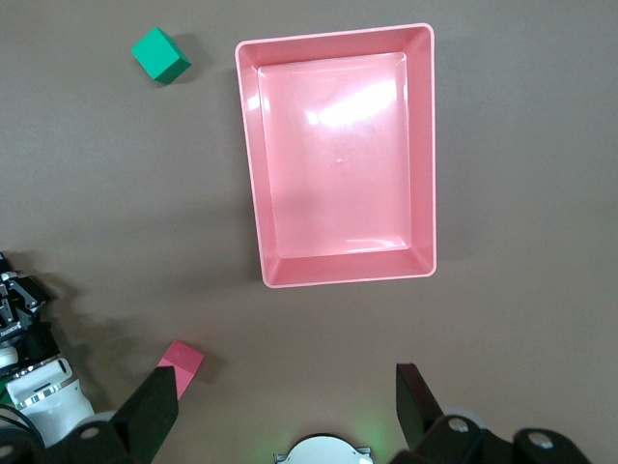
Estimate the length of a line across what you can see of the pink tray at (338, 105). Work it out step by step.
Actual span ≈ 32.4 cm
Edges: (333, 33), (358, 280)
Span in the image = sqrt((358 - 333)^2 + (280 - 33)^2) = 248 px
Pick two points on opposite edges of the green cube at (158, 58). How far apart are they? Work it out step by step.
Actual span ≈ 5.5 cm
Edges: (144, 70), (176, 44)
Span in the image = sqrt((176 - 144)^2 + (70 - 44)^2) = 41 px
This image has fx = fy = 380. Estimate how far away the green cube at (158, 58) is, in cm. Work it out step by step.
Depth = focal length * actual span / span in the image = 380 * 5.5 / 41 = 51.0 cm
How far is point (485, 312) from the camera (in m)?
0.632
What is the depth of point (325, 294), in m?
0.632
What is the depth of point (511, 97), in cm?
54.4
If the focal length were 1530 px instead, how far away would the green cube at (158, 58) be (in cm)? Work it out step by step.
Depth = focal length * actual span / span in the image = 1530 * 5.5 / 41 = 205.2 cm
